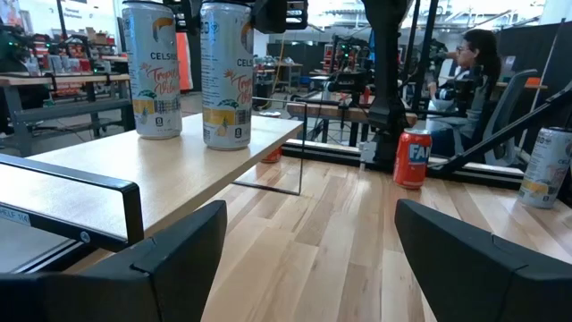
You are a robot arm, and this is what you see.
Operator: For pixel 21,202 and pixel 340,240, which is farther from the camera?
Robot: pixel 340,240
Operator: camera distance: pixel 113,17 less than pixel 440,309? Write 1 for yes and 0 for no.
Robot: 0
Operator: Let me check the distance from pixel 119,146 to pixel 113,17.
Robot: approximately 5.108m
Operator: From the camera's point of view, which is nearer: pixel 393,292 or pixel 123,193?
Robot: pixel 123,193
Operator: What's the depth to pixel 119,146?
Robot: approximately 0.333m
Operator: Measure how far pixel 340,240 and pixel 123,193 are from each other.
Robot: approximately 0.344m
